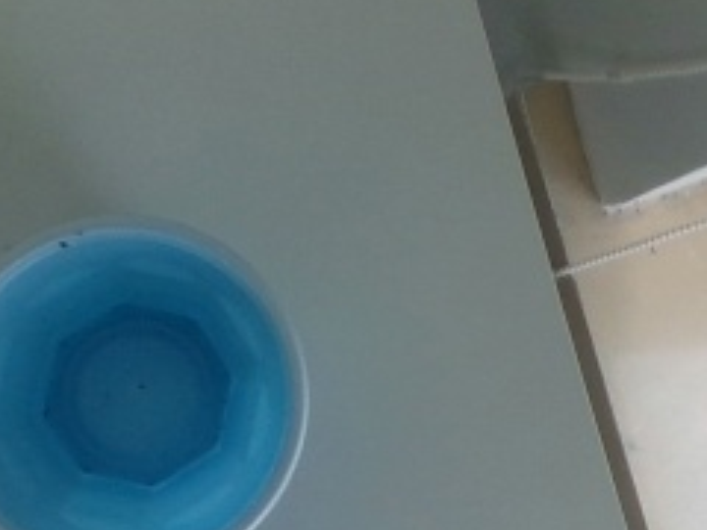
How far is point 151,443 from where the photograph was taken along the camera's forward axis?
336 millimetres

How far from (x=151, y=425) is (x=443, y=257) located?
8.9cm

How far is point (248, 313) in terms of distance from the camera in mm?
278

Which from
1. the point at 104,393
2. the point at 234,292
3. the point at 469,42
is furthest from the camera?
the point at 469,42

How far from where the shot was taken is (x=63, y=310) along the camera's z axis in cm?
30.7

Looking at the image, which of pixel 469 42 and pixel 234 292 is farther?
pixel 469 42

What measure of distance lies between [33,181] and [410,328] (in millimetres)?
105

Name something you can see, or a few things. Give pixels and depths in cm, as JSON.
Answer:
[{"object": "cup", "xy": [122, 398], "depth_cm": 33.5}]

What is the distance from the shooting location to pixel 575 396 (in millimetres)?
359

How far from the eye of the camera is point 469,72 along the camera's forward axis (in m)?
0.36

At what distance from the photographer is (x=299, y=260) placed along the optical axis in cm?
35.1

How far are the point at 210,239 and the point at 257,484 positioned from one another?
0.300 ft

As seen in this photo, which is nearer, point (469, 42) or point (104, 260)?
point (104, 260)

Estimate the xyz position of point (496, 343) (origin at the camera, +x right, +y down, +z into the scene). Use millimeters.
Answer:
(38, 21, 357)

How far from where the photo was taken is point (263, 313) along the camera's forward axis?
0.892 feet

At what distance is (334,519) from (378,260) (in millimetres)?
70

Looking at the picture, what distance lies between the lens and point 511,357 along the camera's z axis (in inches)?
14.05

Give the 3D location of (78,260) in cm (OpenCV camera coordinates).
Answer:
(-5.7, -0.1, 27.7)
